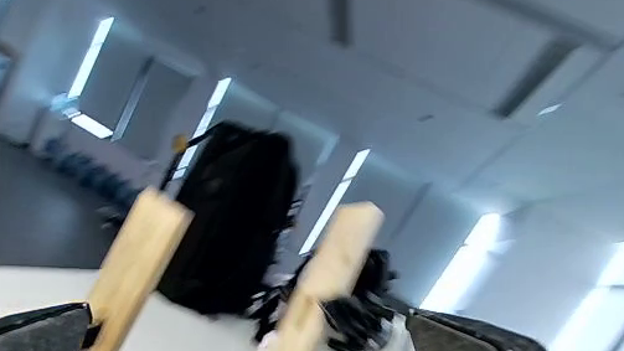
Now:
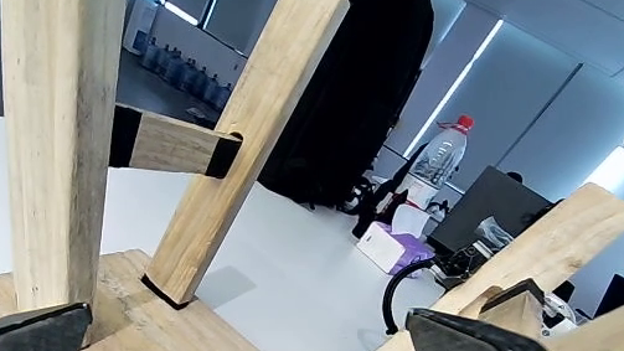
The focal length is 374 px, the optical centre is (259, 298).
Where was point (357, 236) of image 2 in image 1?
[256, 344]
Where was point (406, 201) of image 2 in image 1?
hidden
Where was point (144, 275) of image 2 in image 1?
out of view
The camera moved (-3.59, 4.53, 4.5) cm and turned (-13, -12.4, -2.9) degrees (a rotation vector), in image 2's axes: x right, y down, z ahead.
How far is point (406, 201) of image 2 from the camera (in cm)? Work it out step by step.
Same point in image 1: hidden, so can't triangulate
Depth: about 85.2 cm
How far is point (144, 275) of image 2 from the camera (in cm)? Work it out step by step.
Same point in image 1: out of view, so can't triangulate
Depth: about 28.0 cm
